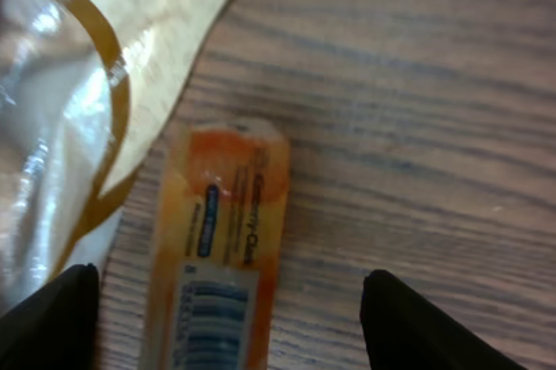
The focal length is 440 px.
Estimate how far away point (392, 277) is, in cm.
8.6
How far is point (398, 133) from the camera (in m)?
0.133
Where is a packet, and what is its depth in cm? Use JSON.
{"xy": [217, 233], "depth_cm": 8.5}
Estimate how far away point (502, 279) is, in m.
0.129
